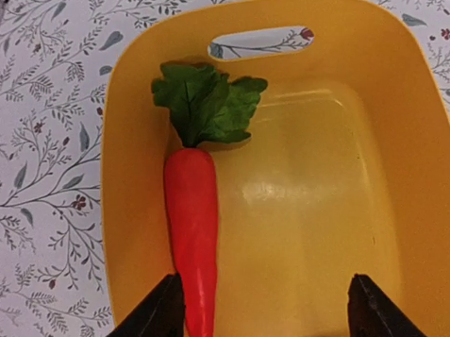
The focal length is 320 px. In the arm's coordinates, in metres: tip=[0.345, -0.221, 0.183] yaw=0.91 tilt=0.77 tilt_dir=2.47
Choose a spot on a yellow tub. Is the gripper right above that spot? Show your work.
Yellow tub: pixel (345, 184)
Spot straight below the gripper: (265, 253)
Error right in the picture ≈ 0.071 m
Error up in the picture ≈ 0.060 m
Picture right, in the arm's axes = (cos(yaw), sin(yaw)) = (cos(0.91), sin(0.91)) = (0.614, 0.790)
Picture up, in the arm's axes = (-sin(yaw), cos(yaw)) = (-0.790, 0.614)
Move = error right × picture right + error up × picture up = 0.071 × (0.614, 0.790) + 0.060 × (-0.790, 0.614) = (-0.004, 0.093) m
New position = tip + move = (0.345, -0.221) + (-0.004, 0.093) = (0.341, -0.128) m
Length of the move = √((-0.004)² + 0.093²) = 0.093 m
Lined up (within 0.02 m)? 0.093 ≥ 0.02, so no
